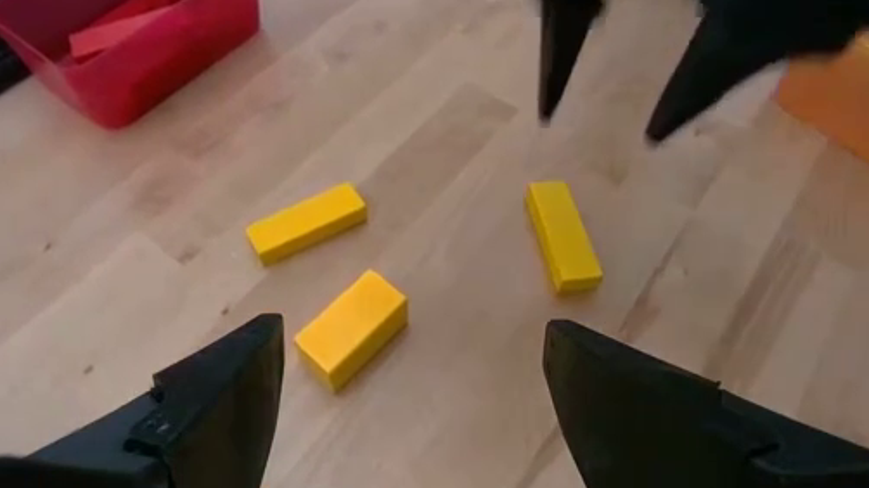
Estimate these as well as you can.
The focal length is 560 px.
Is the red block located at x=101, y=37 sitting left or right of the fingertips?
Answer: Left.
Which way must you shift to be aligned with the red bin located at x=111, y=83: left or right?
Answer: Left.
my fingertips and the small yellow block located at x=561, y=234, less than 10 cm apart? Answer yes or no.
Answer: No.
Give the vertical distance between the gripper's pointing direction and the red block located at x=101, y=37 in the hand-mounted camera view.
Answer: Up: 6.4 cm.
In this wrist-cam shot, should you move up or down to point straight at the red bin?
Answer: Up.
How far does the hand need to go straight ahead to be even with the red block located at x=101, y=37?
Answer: Approximately 35.4 cm.
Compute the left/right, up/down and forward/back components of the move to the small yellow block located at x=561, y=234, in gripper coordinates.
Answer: Right: 11.0 cm, then down: 5.1 cm, then forward: 22.7 cm.
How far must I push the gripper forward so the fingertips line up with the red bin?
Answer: Approximately 32.1 cm.
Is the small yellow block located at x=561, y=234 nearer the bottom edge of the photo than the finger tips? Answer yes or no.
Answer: No.
